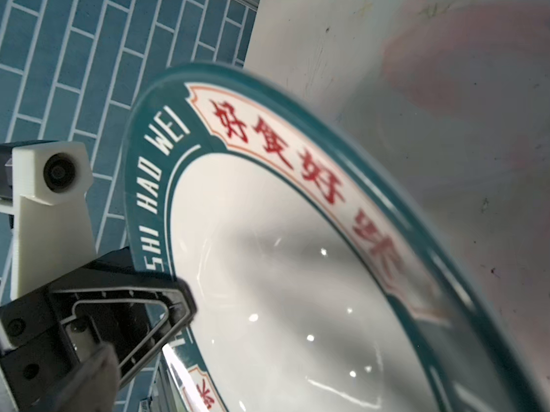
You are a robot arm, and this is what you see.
Prompt: Do we move right or left to line up with the frontmost plate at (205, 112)?
Response: left

Prompt: How far ahead of the fingertips is the frontmost plate, measured along the gripper's pointing direction (mm)?
Response: 20

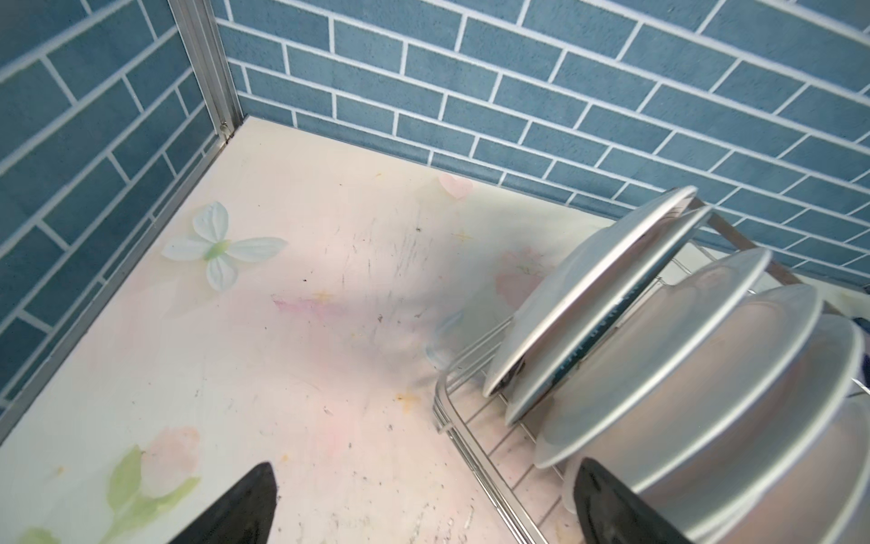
Prompt: Do we move right or left to line up with the dish rack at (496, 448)?
Response: right

Prompt: How far ahead of the fingertips is the dish rack, measured along the gripper's pointing direction (mm)?
Response: 135

